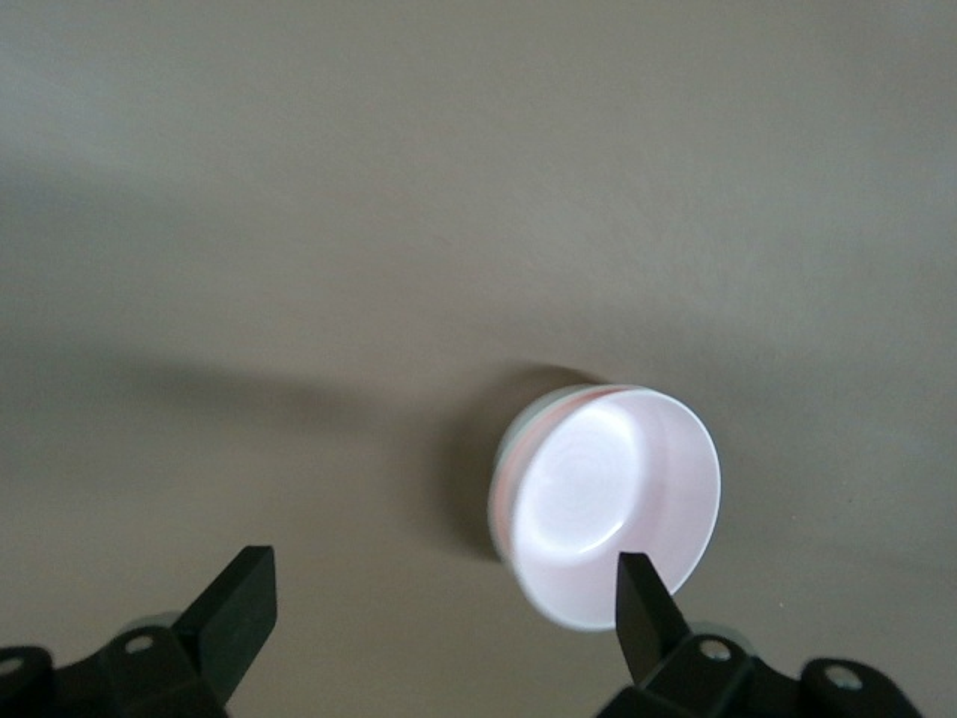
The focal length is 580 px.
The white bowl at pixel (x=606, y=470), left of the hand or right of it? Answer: Right
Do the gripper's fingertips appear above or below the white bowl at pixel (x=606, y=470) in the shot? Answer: Below
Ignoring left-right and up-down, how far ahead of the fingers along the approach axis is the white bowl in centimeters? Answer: 14.4 cm
